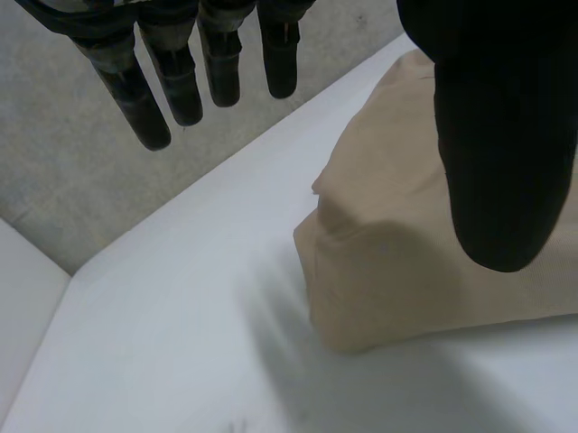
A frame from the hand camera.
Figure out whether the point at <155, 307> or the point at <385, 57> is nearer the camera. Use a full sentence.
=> For the point at <385, 57> versus the point at <155, 307>, closer to the camera is the point at <155, 307>.
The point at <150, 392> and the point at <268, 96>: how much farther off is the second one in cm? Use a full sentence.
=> Relative to the point at <150, 392>, the point at <268, 96> is further back by 43.6cm.
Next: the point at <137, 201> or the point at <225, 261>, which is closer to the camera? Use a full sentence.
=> Of the point at <137, 201> and the point at <225, 261>, nearest the camera position is the point at <225, 261>.
